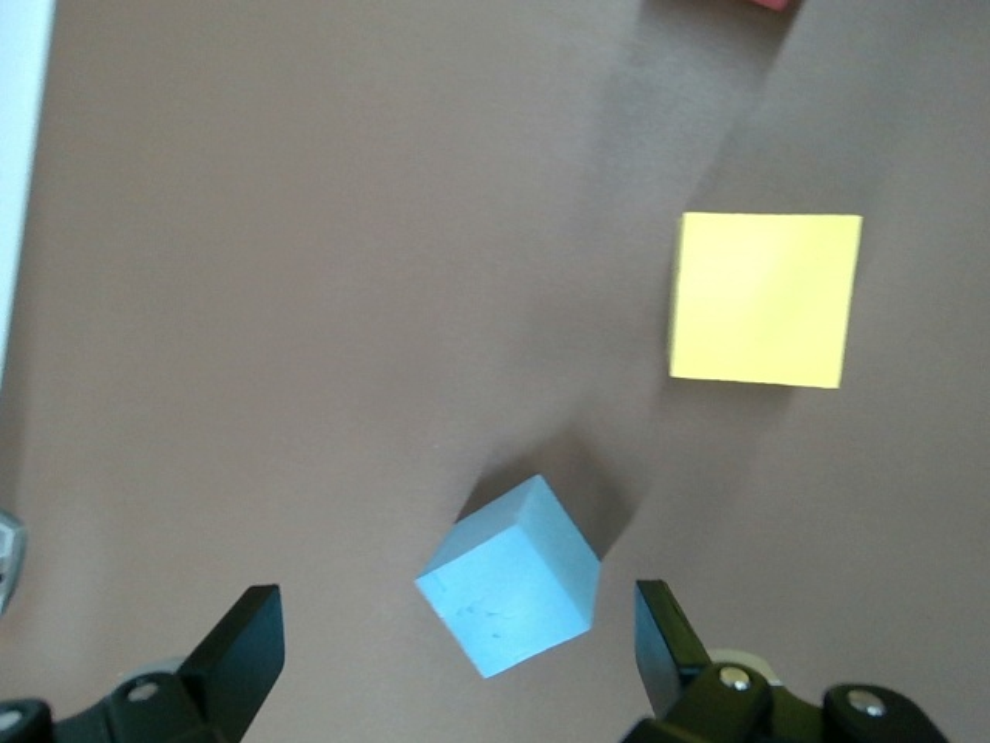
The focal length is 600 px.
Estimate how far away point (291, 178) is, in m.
0.316
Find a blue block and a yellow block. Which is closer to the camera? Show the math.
Blue block: at (511, 581), depth ≈ 27.6 cm
Yellow block: at (764, 279), depth ≈ 21.9 cm
Compare the depths: 21.9 < 27.6
Closer: yellow block
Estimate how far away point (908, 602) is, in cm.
28.6
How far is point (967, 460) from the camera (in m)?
0.267
